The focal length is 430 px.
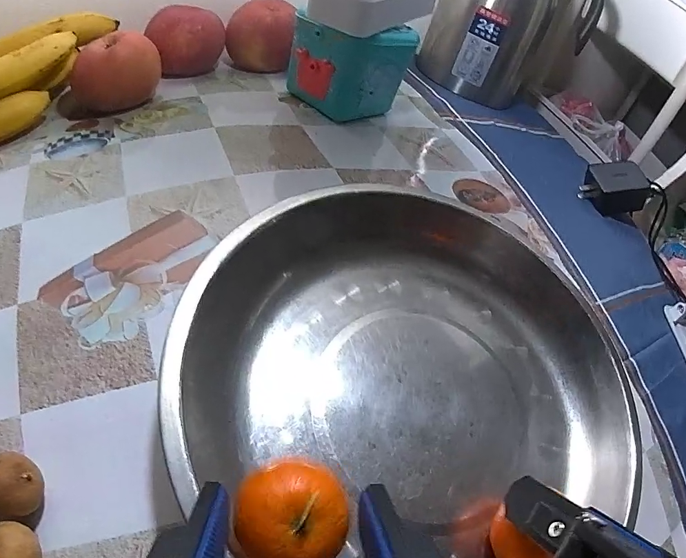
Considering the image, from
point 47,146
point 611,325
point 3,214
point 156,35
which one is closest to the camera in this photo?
point 3,214

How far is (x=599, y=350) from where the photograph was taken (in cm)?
21.3

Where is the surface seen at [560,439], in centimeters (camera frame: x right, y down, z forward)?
(12.3, 8.0, 20.0)

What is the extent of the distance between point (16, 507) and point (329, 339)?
0.516 ft

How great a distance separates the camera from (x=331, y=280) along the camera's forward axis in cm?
22.2

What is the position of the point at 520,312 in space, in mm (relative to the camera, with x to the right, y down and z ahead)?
(108, 15, 242)

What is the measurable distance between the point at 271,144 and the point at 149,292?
0.147 metres

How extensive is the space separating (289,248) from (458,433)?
121 millimetres

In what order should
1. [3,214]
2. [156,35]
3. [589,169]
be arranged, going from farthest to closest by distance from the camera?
[589,169] > [156,35] > [3,214]

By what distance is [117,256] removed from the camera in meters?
0.202

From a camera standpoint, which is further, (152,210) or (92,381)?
(152,210)

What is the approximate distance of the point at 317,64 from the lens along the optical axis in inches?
12.07

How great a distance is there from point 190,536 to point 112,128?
29.4 cm

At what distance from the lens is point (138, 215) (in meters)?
0.222

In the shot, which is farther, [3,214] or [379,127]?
[379,127]

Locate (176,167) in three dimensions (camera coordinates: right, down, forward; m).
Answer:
(-0.103, -0.076, 0.253)

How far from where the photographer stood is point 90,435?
143mm

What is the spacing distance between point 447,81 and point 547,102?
0.220 m

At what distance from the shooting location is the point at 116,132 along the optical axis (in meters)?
0.268

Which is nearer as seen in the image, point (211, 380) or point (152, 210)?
point (211, 380)

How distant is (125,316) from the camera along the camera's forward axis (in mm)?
182

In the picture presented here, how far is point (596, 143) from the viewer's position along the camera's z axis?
1.687 feet

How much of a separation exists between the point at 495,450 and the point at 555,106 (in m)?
0.569
